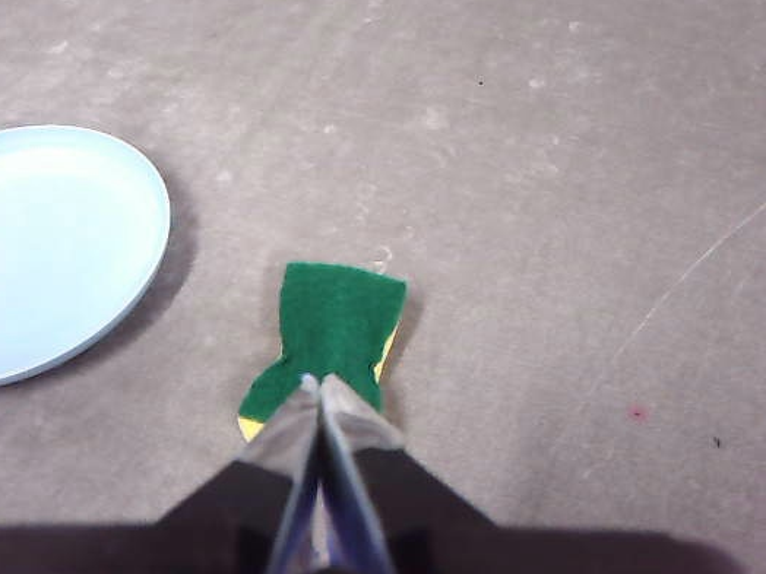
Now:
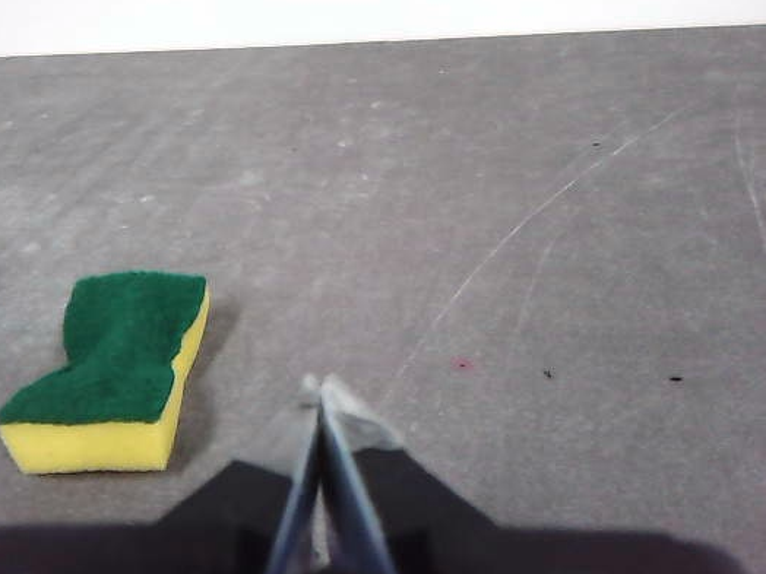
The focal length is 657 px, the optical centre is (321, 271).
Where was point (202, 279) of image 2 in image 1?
[403, 284]
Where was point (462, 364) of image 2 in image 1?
[637, 412]
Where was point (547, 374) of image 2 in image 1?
[717, 442]
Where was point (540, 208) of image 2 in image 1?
[741, 225]
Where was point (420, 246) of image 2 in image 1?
[608, 253]
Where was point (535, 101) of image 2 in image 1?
[758, 56]
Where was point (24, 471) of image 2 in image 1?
hidden
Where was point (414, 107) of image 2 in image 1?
[618, 38]
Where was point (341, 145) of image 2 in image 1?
[532, 85]
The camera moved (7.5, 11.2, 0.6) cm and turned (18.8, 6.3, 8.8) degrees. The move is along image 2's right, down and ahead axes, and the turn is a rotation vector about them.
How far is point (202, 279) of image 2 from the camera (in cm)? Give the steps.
In image 1: (403, 284)
Lens distortion: small
Corrected for the turn = (403, 284) rotated by (-18.8, -6.3, -8.8) degrees = (351, 499)
Shift in y = 499 - 279 = 220 px
Pixels from centre = 499 - 271 = 228 px
Depth = (focal length × move down - pixels from centre × move ahead) / shift = (657 × 11.2 - 228 × 0.6) / 220 = (7358.4 - 136.8) / 220 = 7221.6 / 220 = 32.8 cm
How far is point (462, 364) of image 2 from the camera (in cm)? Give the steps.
In image 1: (637, 412)
Lens distortion: small
Corrected for the turn = (637, 412) rotated by (-18.8, -6.3, -8.8) degrees = (620, 597)
Shift in y = 597 - 364 = 233 px
Pixels from centre = 597 - 271 = 326 px
Depth = (focal length × move down - pixels from centre × move ahead) / shift = (657 × 11.2 - 326 × 0.6) / 233 = (7358.4 - 195.6) / 233 = 7162.8 / 233 = 30.7 cm
